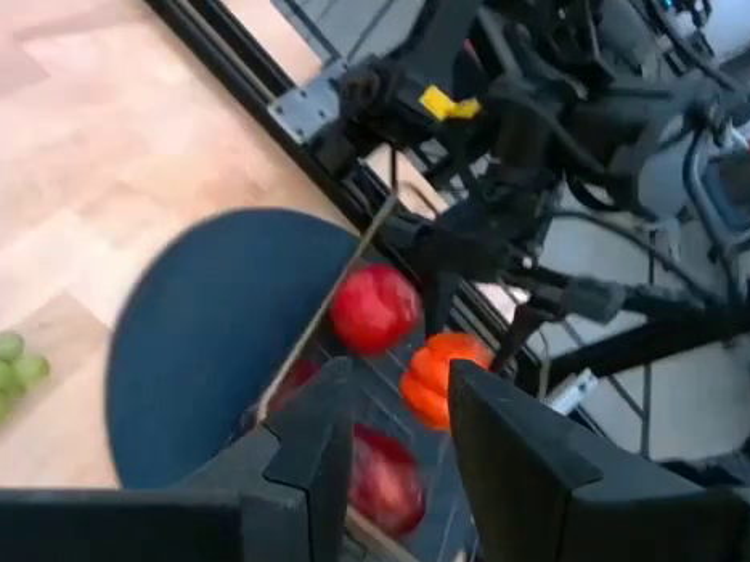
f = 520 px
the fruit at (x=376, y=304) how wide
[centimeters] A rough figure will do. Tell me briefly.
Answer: Maybe 8 centimeters.
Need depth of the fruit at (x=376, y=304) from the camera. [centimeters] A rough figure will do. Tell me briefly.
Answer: The camera is 46 centimeters from the fruit at (x=376, y=304).
